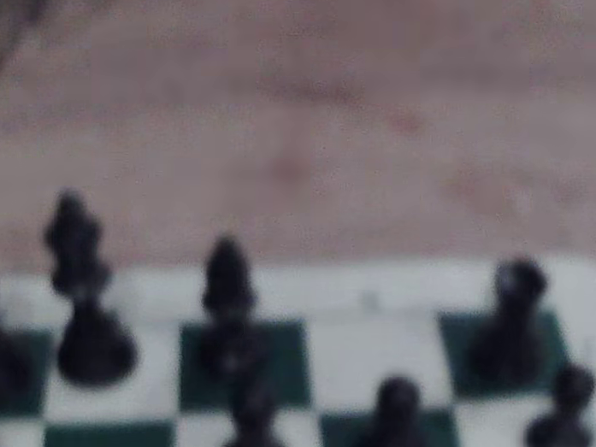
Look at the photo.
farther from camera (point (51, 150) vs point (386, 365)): point (51, 150)
